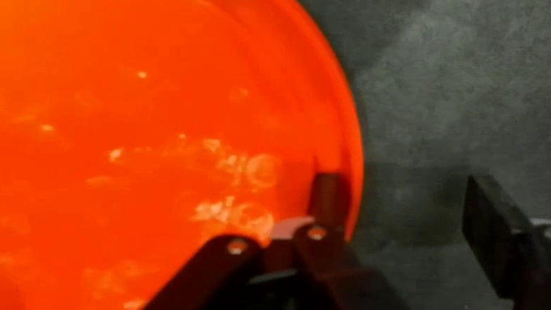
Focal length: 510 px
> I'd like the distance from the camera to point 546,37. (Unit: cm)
14.8 centimeters
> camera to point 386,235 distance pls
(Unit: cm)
17.7 centimeters
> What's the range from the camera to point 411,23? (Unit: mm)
144 millimeters
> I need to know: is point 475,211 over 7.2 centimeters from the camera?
yes
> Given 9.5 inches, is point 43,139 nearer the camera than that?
yes
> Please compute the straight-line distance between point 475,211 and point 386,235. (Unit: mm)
34 millimeters
